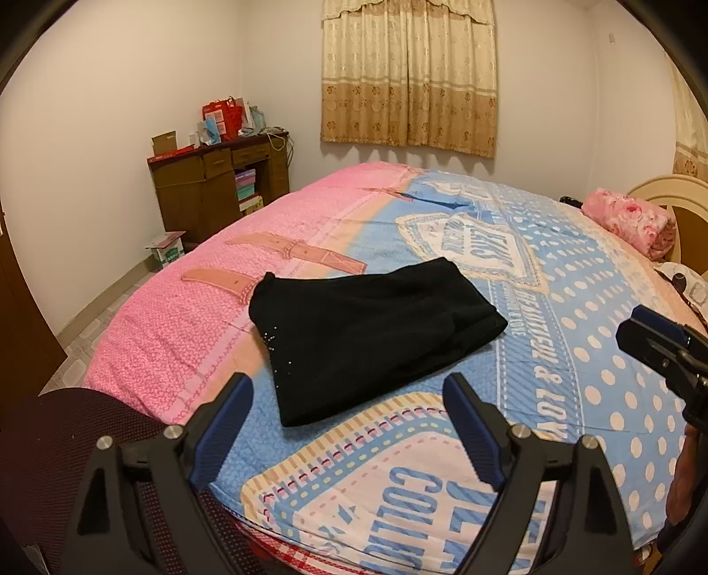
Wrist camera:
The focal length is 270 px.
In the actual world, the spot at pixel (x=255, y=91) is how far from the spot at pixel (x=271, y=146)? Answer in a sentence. That's roughly 0.79 meters.
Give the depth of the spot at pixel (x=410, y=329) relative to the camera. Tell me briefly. Somewhere near 0.28 meters.
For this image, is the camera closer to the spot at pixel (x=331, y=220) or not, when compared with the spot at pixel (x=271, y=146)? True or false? true
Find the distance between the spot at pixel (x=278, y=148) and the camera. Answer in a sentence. The camera is 2.08 meters from the spot at pixel (x=278, y=148).
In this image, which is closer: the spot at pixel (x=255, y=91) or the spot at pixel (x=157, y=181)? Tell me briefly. The spot at pixel (x=157, y=181).
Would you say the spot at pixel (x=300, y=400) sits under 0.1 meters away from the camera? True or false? false
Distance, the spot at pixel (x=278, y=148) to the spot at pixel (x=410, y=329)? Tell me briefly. roughly 2.38 meters
